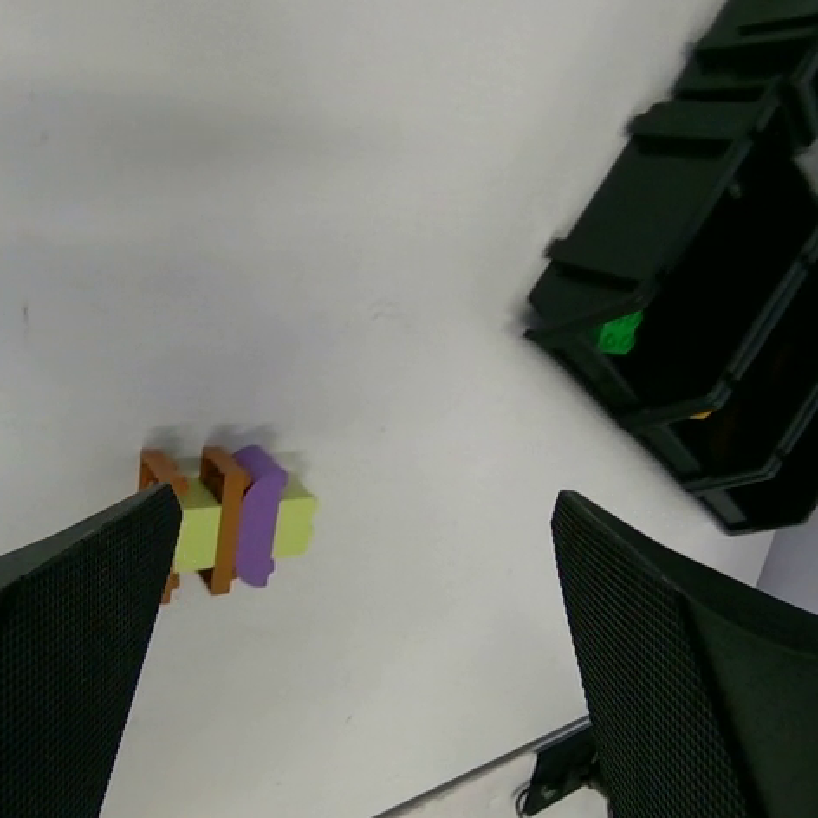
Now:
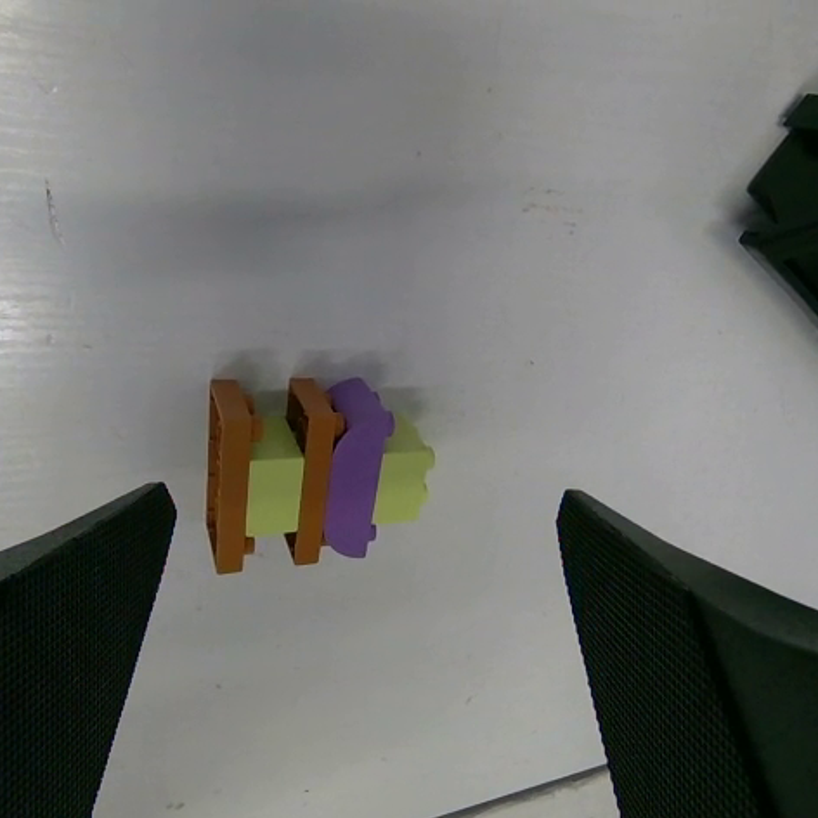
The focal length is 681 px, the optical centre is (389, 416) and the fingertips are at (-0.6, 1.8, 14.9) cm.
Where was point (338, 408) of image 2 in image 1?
[245, 466]
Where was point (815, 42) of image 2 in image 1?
[558, 205]
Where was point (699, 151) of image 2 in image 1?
[491, 274]
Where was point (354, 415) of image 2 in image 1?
[258, 471]
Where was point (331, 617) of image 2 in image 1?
[236, 646]
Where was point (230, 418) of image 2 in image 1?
[164, 476]
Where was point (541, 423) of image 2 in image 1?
[395, 475]
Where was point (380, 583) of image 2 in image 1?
[276, 612]
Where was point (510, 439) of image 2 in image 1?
[373, 488]
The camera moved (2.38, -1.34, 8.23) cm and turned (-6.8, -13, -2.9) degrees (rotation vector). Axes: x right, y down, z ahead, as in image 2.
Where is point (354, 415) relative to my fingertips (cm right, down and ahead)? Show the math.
Same point in image 1: (258, 471)
Lens distortion: small
Without the rotation = (258, 471) rotated by (6.8, 13, 2.9) degrees = (414, 387)
Parallax in x = 414 − 354 = 60 px
Pixels from centre = 414 − 389 = 25 px
Depth = (focal length × move right − pixels from centre × move ahead) / parallax = (681 × 2.38 − 25 × 8.23) / 60 = (1620.78 − 205.75) / 60 = 1415.03 / 60 = 23.6 cm
Right of the camera = (x − centre x) × depth / focal length = (354 − 389) × 23.6 / 681 = -1.2 cm
Down from the camera = (y − centre y) × depth / focal length = (415 − 416) × 23.6 / 681 = 0.0 cm
Offset = (right, down, depth) − fingertips = (-1.2, 0.0, 23.6) − (-0.6, 1.8, 14.9) = (-0.6, -1.8, 8.7) cm
Would the fingertips close on that exact spot? no
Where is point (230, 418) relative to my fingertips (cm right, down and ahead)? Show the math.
Same point in image 1: (164, 476)
Lens distortion: small
Without the rotation = (164, 476) rotated by (6.8, 13, 2.9) degrees = (326, 387)
Parallax in x = 326 − 230 = 96 px
Pixels from centre = 326 − 389 = -63 px
Depth = (focal length × move right − pixels from centre × move ahead) / parallax = (681 × 2.38 − (-63) × 8.23) / 96 = (1620.78 − (-518.49)) / 96 = 2139.27 / 96 = 22.3 cm
Right of the camera = (x − centre x) × depth / focal length = (230 − 389) × 22.3 / 681 = -5.2 cm
Down from the camera = (y − centre y) × depth / focal length = (418 − 416) × 22.3 / 681 = 0.1 cm
Offset = (right, down, depth) − fingertips = (-5.2, 0.1, 22.3) − (-0.6, 1.8, 14.9) = (-4.6, -1.7, 7.4) cm
Would the fingertips close on that exact spot? no
